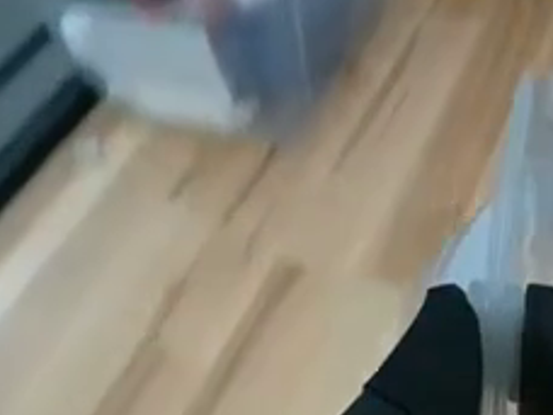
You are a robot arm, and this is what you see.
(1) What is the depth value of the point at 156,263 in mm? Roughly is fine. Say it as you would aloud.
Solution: Four hundred eighty-seven millimetres.
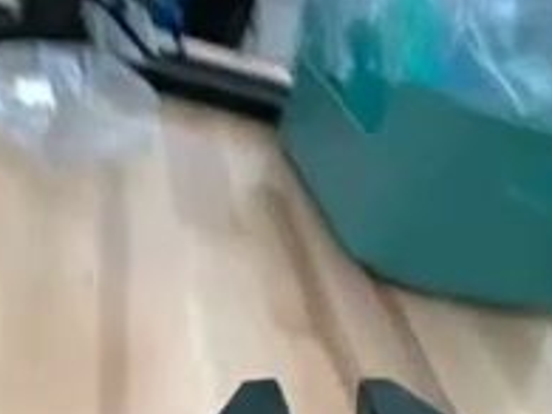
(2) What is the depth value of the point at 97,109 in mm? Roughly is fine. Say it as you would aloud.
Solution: Six hundred twenty-seven millimetres.
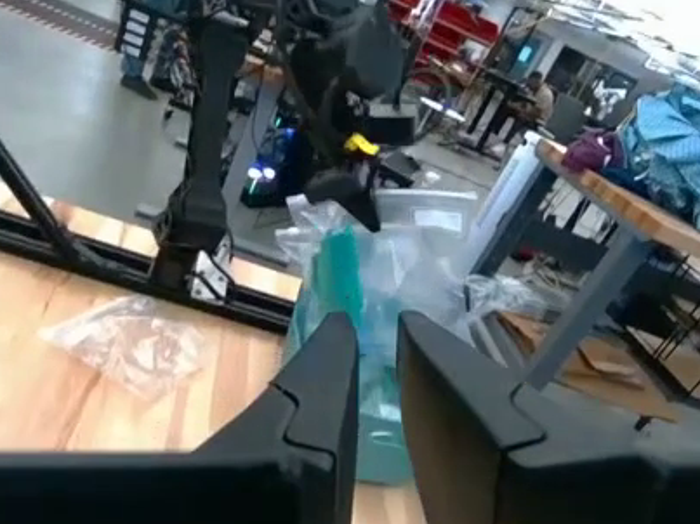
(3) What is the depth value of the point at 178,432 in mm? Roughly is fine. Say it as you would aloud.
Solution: Six hundred twenty-five millimetres.
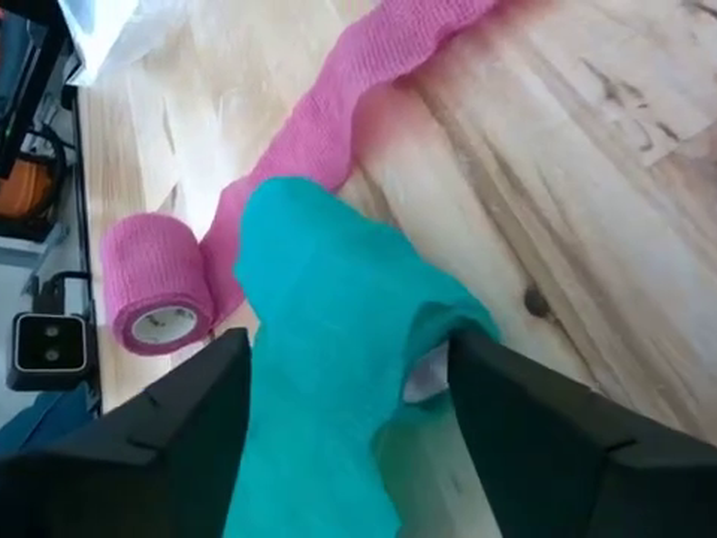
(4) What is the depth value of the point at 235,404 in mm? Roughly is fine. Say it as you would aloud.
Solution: Eighty-four millimetres.
